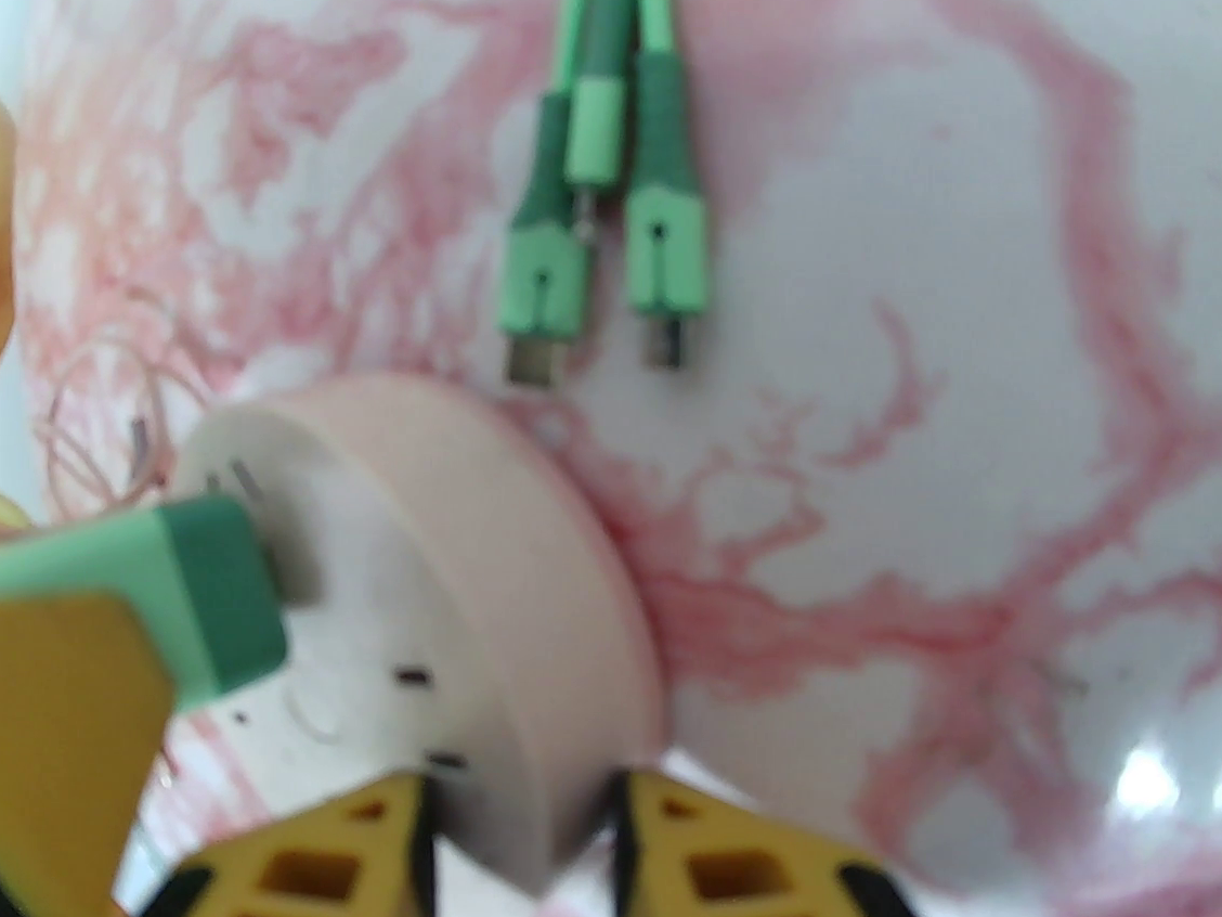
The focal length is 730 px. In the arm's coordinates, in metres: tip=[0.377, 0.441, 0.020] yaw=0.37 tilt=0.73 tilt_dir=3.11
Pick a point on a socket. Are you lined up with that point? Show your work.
Socket: at (485, 584)
Going straight down, the gripper lands at: (544, 816)
Error right in the image: about -0.006 m
Error up in the image: about 0.034 m
Image right, in the arm's axes = (cos(yaw), sin(yaw)) = (cos(0.37), sin(0.37)) = (0.932, 0.362)
Image up, in the arm's axes = (-sin(yaw), cos(yaw)) = (-0.362, 0.932)
Move = error right * image right + error up * image up = -0.006 * (0.932, 0.362) + 0.034 * (-0.362, 0.932) = (-0.018, 0.030) m
Target = tip + move = (0.377, 0.441) + (-0.018, 0.030) = (0.359, 0.471) m
Distance to move = sqrt((-0.018)^2 + 0.030^2) = 0.035 m
Lined up (within 0.02 m)? 0.035 >= 0.02, so no
